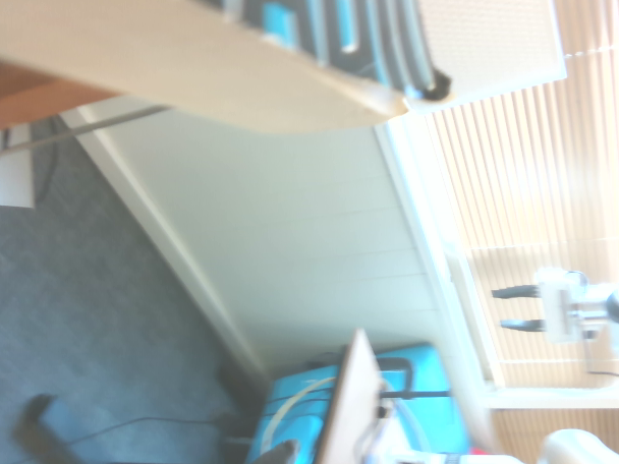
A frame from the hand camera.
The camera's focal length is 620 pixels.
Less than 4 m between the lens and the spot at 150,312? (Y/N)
Y
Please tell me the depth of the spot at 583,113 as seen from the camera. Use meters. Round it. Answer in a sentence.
I'd say 1.3 m.
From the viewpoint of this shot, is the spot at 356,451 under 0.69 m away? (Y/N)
N
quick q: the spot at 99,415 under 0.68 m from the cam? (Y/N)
N
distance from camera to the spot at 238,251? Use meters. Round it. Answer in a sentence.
It's about 1.8 m away.
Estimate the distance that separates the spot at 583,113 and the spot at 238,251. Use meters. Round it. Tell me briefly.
Just about 1.0 m.
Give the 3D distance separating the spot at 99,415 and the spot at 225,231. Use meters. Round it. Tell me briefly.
Roughly 0.6 m in a straight line.
